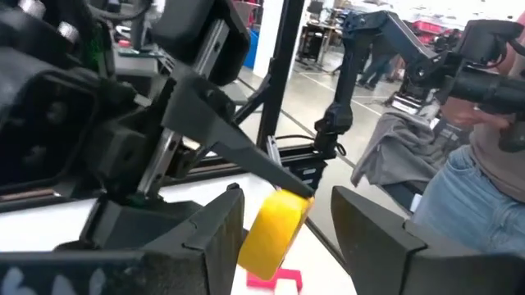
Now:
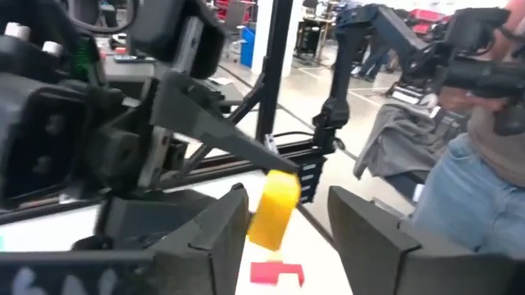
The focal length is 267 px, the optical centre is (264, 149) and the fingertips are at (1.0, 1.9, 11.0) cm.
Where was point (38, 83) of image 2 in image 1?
[45, 65]
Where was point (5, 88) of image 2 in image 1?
[6, 64]
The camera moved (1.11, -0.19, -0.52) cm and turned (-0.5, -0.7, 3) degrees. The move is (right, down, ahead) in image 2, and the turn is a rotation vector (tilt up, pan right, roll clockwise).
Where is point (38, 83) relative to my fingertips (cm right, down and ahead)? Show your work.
Same point in image 1: (45, 65)
Lens distortion: small
Corrected for the turn = (45, 65) rotated by (0.5, 0.7, -3) degrees = (46, 75)
Shift in x = 46 - 38 = 8 px, too small to triangulate
Estimated depth ≈ 10.3 cm
Right of the camera ≈ -8.9 cm
Down from the camera ≈ -2.6 cm
From the fingertips = (right, down, depth) - fingertips = (-8.9, -2.6, 10.3) - (1.0, 1.9, 11.0) = (-9.9, -4.5, -0.7) cm
Between the fingers? no
